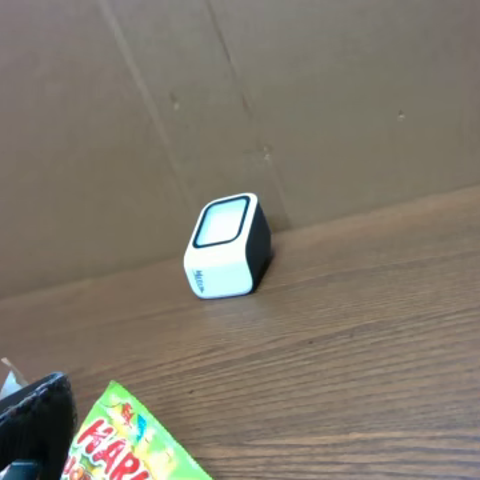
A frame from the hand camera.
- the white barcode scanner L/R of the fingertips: left
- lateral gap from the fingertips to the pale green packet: 11.8cm to the left
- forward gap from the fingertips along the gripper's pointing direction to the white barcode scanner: 39.0cm
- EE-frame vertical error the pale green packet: 20.2cm down
